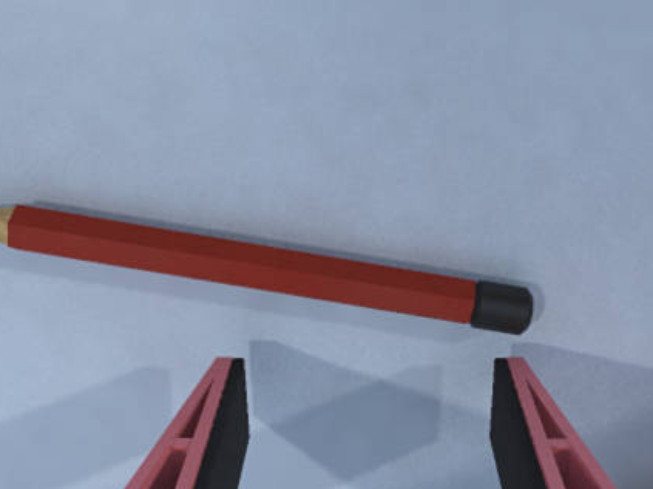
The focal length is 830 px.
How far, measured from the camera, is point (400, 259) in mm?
134

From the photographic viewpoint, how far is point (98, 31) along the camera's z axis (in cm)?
12.4

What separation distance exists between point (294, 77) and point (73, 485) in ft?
0.291

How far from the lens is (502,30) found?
0.120 meters

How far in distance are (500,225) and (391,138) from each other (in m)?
0.023

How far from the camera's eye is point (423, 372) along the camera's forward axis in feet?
0.465

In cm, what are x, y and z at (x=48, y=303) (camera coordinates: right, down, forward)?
(-4.7, 1.0, 14.2)

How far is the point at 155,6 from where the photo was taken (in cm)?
12.2

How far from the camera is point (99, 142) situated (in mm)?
131

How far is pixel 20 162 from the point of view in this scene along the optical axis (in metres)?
0.133

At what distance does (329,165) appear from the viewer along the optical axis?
0.129m

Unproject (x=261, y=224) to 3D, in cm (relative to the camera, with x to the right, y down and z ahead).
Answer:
(-1.0, -0.3, 13.4)
